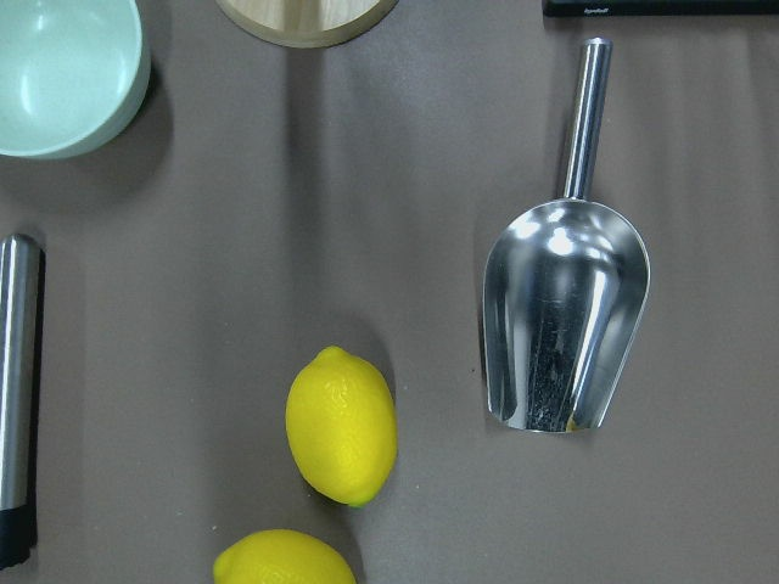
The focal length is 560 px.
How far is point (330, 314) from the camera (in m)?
0.372
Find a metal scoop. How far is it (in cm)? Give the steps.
Position in the image: (566, 274)
Edge pixels: (517, 219), (647, 262)
Span in pixels = sqrt((647 - 517)^2 + (262 - 219)^2) = 137 px
True span ≈ 8.0 cm
Distance from the camera = focal length * true span / span in pixels = 560 * 8.0 / 137 = 32.7 cm
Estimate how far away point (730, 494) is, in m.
0.360
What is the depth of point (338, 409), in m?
0.310
